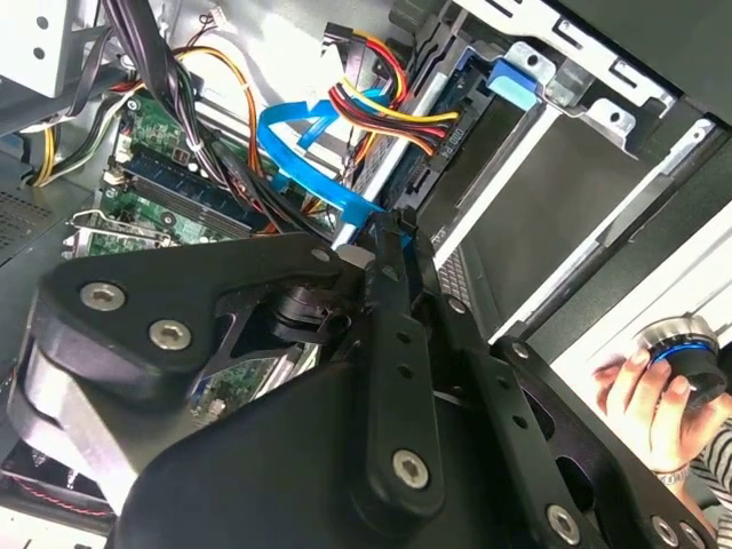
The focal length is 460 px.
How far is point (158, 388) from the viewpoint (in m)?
0.065

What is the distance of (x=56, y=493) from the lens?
0.301 m

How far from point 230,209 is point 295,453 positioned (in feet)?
0.892

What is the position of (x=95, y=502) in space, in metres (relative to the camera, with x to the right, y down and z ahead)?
(-0.182, 0.156, 0.304)

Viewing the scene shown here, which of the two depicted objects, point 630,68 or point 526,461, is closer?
point 526,461

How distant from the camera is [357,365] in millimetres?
84

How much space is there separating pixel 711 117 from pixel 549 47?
5.5 cm

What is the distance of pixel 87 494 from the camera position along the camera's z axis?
0.305m

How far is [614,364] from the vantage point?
0.433 meters

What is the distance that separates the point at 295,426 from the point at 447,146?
119mm

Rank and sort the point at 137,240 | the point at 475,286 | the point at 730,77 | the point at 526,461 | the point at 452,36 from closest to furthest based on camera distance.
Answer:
1. the point at 526,461
2. the point at 730,77
3. the point at 452,36
4. the point at 475,286
5. the point at 137,240

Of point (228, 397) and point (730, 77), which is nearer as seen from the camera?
point (730, 77)

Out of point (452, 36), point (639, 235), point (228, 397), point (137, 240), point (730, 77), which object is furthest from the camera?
point (228, 397)

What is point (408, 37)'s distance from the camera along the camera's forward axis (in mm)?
282

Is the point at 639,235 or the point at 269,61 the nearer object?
the point at 639,235

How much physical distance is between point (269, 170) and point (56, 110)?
0.118 metres

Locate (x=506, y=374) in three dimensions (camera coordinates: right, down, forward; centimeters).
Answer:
(3.0, 2.2, 9.5)

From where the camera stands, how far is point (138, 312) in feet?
0.228

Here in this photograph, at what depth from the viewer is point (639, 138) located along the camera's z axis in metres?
0.152

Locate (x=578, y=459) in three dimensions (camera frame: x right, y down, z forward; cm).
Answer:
(4.7, 4.1, 9.8)

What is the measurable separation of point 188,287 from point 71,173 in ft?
1.076

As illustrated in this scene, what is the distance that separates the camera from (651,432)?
389 millimetres

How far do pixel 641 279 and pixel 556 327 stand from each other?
3.6cm
